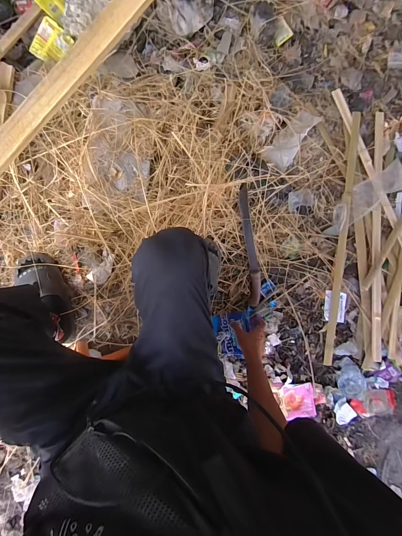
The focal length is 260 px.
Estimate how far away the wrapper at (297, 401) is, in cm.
87.8
